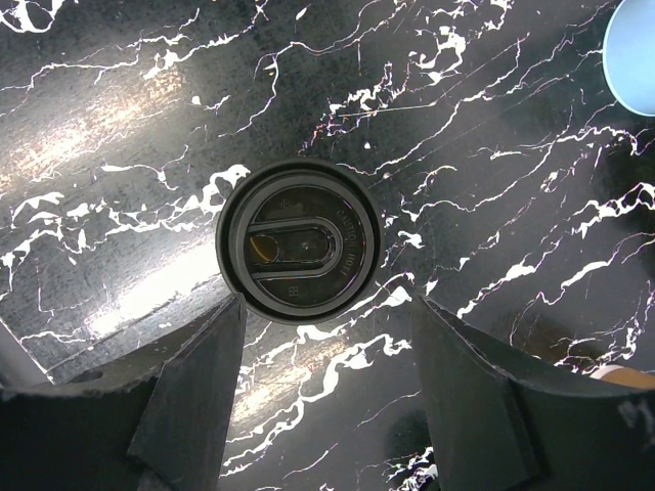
nearer the camera, the counter at <124, 61> or the surface at <456, 378> - the surface at <456, 378>
distance the surface at <441, 182> to the surface at <143, 35> - 9 in
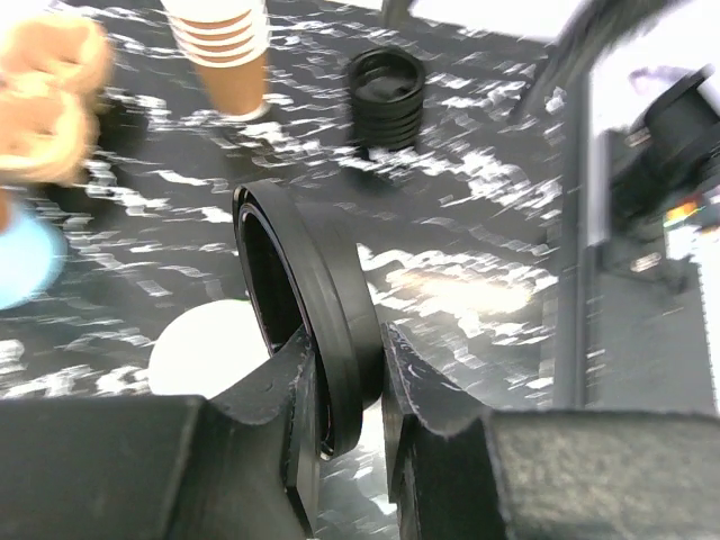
nearer the camera, the black lid at <304, 281> or the surface at <97, 244> - the black lid at <304, 281>
distance the surface at <97, 244> to the surface at <414, 352> - 18 in
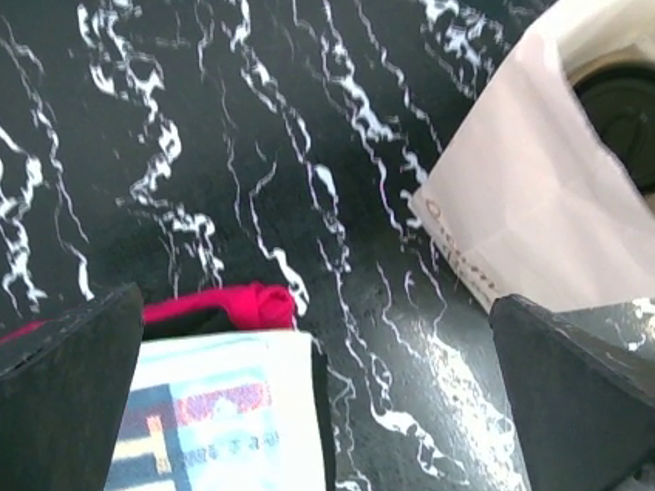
nearer the camera, the bag at <558, 223> or the printed tote at <218, 470> - the bag
distance the bag at <558, 223> to the takeout coffee at <634, 127> - 6 in
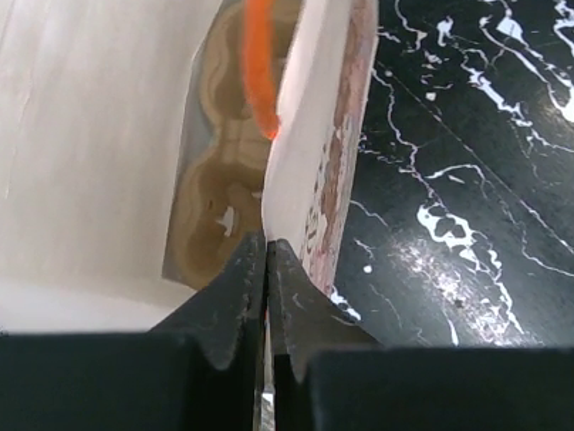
distance the surface at <567, 88> to the surface at <485, 86> - 2 in
